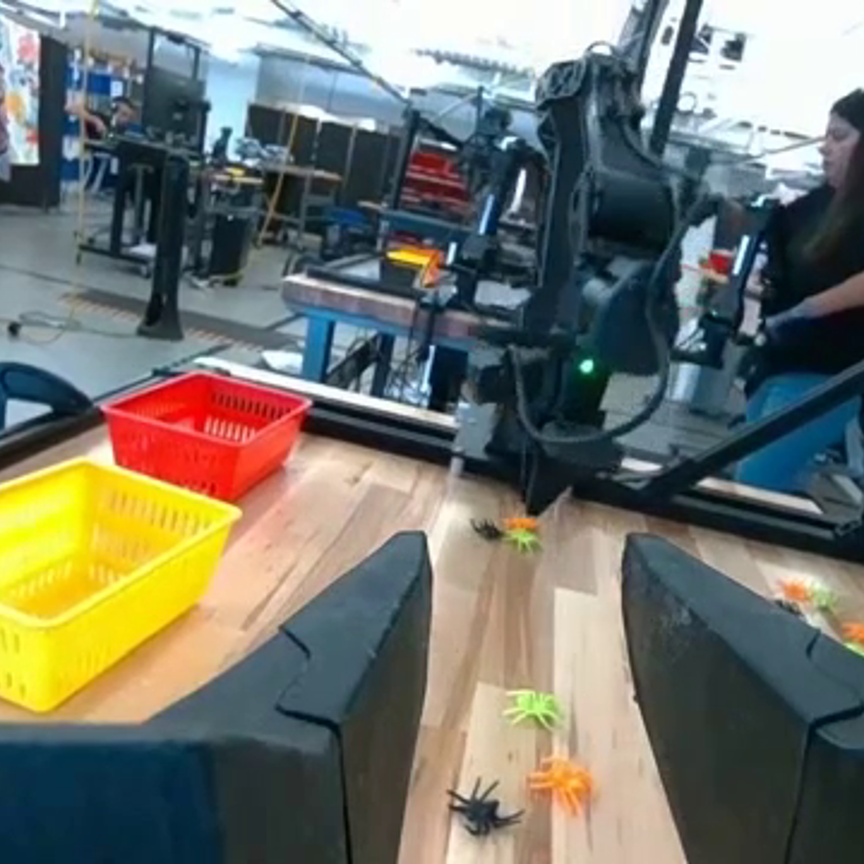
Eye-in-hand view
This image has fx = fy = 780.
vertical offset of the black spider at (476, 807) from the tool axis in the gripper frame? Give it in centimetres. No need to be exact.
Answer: down: 22 centimetres
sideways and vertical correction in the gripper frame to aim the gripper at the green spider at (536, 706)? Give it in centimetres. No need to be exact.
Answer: right: 3 centimetres; down: 23 centimetres
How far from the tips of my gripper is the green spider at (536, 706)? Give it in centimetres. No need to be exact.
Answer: about 34 centimetres
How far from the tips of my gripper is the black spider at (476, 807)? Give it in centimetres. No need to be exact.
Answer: about 28 centimetres
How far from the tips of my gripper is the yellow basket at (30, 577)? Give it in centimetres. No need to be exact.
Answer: about 41 centimetres
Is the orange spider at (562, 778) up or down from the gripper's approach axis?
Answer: down
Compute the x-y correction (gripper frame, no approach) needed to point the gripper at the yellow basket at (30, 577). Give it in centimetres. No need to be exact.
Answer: left: 25 centimetres; down: 16 centimetres
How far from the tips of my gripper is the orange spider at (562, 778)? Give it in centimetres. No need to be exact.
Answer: about 30 centimetres
